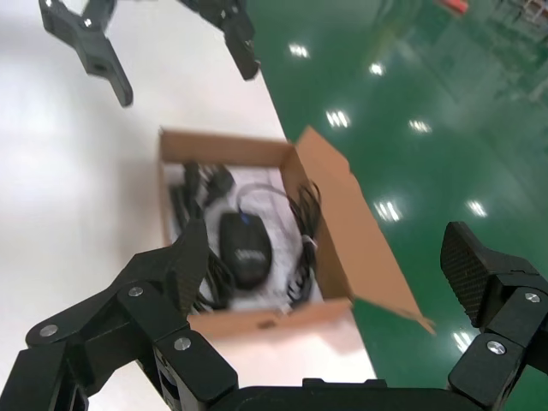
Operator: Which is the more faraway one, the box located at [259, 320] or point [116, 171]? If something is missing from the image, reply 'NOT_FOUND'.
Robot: point [116, 171]
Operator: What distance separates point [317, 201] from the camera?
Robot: ~0.443 m
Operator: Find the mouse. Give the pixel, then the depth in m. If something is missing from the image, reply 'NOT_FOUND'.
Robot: [245, 243], 0.394 m
